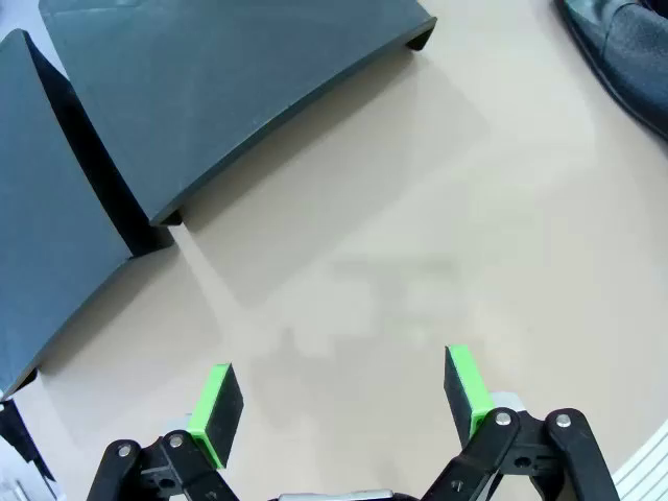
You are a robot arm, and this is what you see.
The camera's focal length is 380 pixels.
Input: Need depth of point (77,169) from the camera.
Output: Approx. 20.0cm
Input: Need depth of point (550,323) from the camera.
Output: Approx. 22.4cm
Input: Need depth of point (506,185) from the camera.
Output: Approx. 23.7cm
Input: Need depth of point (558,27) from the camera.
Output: Approx. 24.0cm
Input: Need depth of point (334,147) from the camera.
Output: Approx. 25.8cm
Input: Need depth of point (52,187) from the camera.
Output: Approx. 20.1cm
